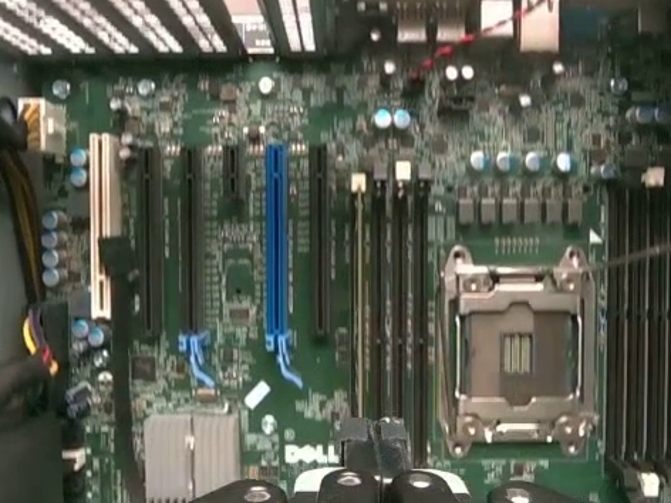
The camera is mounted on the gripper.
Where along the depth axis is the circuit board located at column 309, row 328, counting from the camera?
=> 274 millimeters
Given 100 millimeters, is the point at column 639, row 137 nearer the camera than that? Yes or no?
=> no
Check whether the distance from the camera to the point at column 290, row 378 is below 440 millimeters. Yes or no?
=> yes
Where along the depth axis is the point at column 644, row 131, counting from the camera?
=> 272 millimeters
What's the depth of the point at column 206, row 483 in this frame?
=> 268 millimeters
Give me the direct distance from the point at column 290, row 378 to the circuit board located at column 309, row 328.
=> 27 millimeters
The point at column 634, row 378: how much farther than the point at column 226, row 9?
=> 57 millimeters
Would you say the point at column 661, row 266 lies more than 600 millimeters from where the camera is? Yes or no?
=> no
